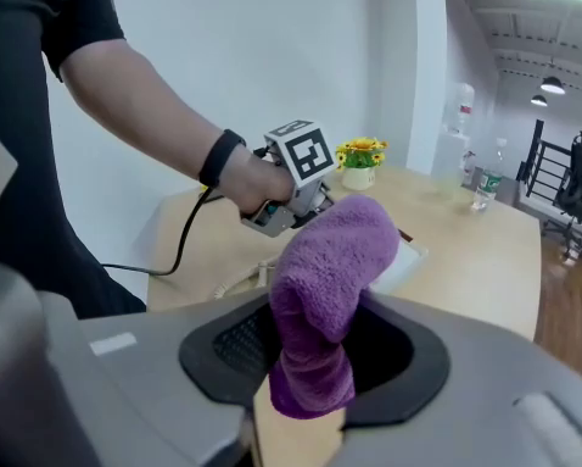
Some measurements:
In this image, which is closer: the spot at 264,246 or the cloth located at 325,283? the cloth located at 325,283
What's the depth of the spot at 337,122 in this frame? approximately 0.887 m
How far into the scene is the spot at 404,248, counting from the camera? approximately 0.269 m
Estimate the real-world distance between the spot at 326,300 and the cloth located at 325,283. approximately 0.008 m
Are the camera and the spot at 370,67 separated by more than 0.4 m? yes
